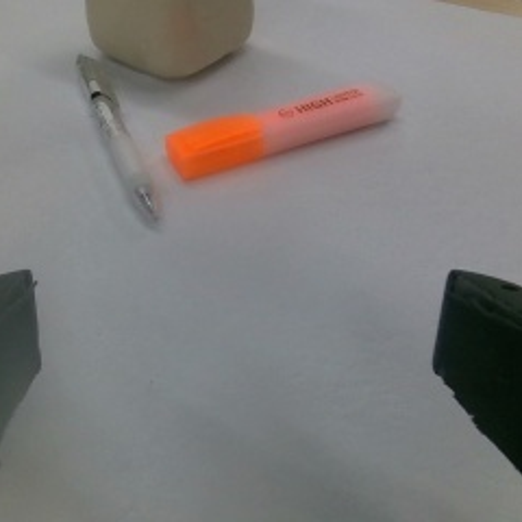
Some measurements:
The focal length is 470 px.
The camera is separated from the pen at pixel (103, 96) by 24.0cm.
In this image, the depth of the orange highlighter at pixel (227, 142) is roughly 20.8cm.
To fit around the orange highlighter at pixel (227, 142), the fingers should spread 2.1cm.
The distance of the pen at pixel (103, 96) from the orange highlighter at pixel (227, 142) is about 7.5cm.
